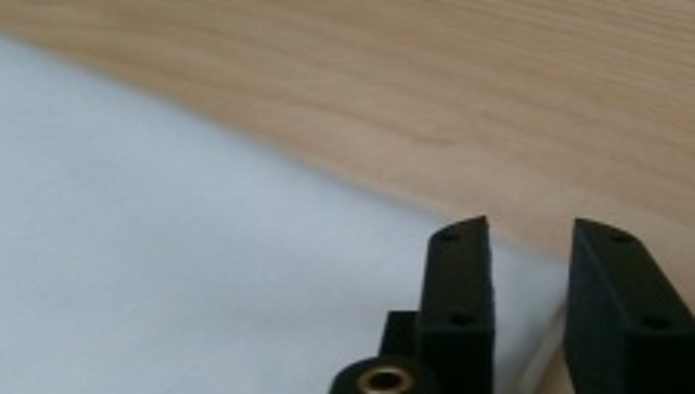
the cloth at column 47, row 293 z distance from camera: 0.162 meters
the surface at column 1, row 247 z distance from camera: 0.174 meters
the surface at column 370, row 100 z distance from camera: 0.185 meters
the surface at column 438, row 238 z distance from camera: 0.096 meters
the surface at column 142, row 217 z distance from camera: 0.168 meters
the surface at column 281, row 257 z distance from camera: 0.151 meters
